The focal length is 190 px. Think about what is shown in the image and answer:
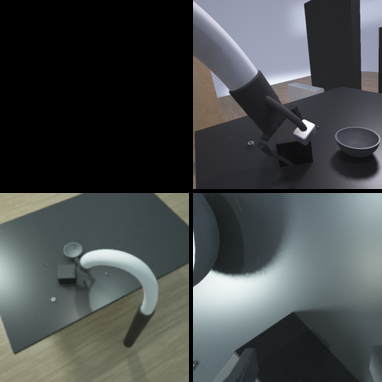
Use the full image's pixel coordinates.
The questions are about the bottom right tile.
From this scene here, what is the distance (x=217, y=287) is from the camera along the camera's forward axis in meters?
0.226

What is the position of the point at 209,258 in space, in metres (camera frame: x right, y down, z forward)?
(-0.064, -0.025, 0.173)

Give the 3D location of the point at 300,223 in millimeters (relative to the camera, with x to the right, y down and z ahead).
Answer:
(11, -52, 154)

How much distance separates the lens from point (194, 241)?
6.00 inches

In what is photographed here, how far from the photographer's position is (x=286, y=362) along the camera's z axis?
133mm

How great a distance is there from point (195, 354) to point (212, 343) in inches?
1.85

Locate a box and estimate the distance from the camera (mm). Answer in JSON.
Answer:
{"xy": [294, 381], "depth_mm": 126}

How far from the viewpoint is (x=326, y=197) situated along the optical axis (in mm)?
138

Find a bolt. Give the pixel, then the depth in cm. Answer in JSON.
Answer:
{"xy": [193, 365], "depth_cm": 28.5}

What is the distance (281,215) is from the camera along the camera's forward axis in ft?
0.530

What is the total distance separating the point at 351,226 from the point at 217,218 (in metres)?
0.134

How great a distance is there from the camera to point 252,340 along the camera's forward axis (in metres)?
0.132

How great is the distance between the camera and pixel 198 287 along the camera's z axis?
0.243m

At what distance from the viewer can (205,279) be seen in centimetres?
23.2
